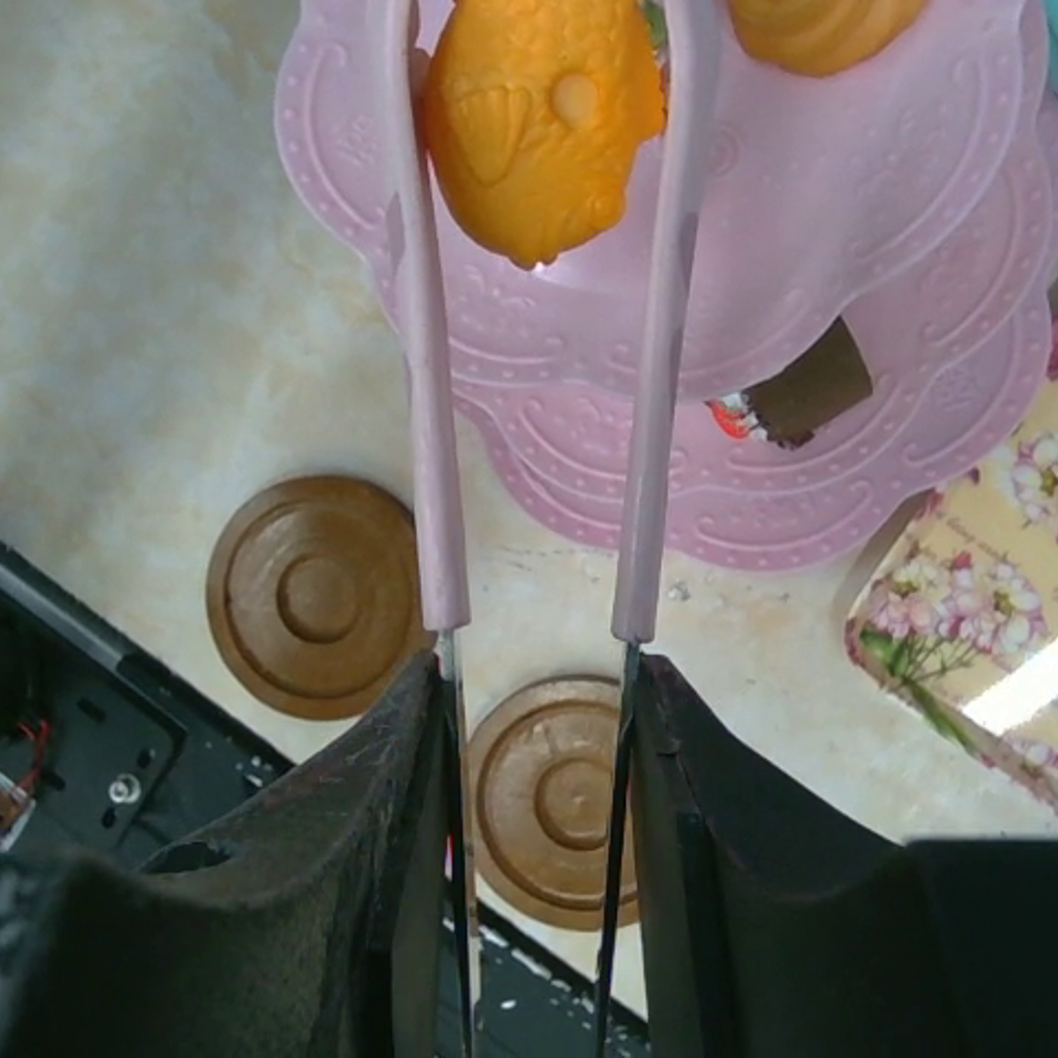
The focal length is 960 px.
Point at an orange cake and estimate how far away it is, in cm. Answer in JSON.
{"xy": [536, 98], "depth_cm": 12.4}
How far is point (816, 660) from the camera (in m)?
0.397
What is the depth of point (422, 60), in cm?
13.0
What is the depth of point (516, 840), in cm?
41.4
